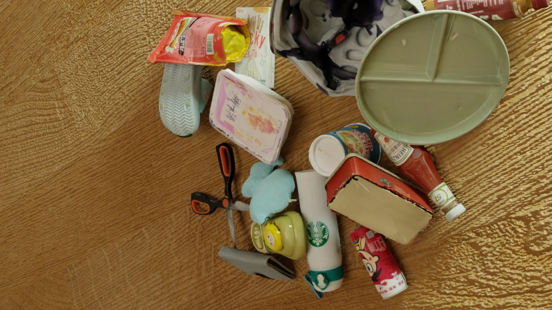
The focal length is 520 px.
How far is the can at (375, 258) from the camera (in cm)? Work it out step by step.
Edge pixels: (360, 226), (396, 294)
Real size parallel to the image plane ≈ 13.7 cm
Size in the image = √((396 - 360)² + (294 - 226)²) = 77 px
Depth = focal length × real size / size in the image = 520 × 13.7 / 77 = 92.5 cm
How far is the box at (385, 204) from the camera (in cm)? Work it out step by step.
Edge pixels: (330, 175), (427, 226)
Real size parallel to the image plane ≈ 17.6 cm
Size in the image = √((427 - 330)² + (226 - 175)²) = 110 px
Depth = focal length × real size / size in the image = 520 × 17.6 / 110 = 83.2 cm
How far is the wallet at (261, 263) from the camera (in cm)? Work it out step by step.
Edge pixels: (220, 257), (293, 272)
Real size parallel to the image plane ≈ 14.9 cm
Size in the image = √((293 - 220)² + (272 - 257)²) = 75 px
Depth = focal length × real size / size in the image = 520 × 14.9 / 75 = 103.3 cm
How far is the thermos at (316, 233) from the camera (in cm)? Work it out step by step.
Edge pixels: (308, 169), (321, 297)
Real size parallel to the image plane ≈ 23.8 cm
Size in the image = √((321 - 308)² + (297 - 169)²) = 129 px
Depth = focal length × real size / size in the image = 520 × 23.8 / 129 = 95.9 cm
